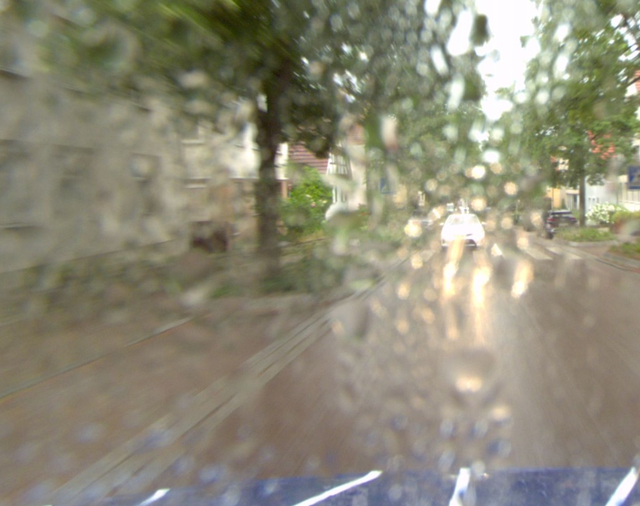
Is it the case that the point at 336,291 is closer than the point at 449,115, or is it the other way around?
the point at 336,291

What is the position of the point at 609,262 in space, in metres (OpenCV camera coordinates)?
(8.38, 0.37, 13.07)

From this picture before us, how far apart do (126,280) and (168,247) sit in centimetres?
402

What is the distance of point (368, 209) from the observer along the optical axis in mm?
41980

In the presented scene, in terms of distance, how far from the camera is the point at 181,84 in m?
6.95

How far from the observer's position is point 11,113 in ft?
33.8

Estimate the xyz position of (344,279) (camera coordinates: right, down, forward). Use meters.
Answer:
(0.64, 0.52, 10.61)

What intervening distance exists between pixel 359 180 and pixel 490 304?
144 ft

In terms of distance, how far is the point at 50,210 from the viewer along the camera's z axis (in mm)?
11185

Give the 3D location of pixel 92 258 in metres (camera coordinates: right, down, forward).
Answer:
(-4.34, 0.06, 12.30)

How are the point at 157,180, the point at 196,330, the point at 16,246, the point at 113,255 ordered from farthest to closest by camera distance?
the point at 157,180, the point at 113,255, the point at 16,246, the point at 196,330

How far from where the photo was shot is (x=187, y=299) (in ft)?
36.3

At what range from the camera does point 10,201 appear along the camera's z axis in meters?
10.8

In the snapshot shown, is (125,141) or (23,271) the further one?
(125,141)

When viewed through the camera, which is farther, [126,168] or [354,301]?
[126,168]

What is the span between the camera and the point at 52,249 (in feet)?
36.9

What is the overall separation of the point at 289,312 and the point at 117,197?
6.26 m

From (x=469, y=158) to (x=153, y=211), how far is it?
3188cm

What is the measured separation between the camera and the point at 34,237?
10.8 meters

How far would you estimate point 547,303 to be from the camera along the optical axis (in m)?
8.36

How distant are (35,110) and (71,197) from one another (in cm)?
213

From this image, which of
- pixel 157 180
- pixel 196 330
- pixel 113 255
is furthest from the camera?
pixel 157 180

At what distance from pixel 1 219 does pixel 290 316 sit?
18.6ft
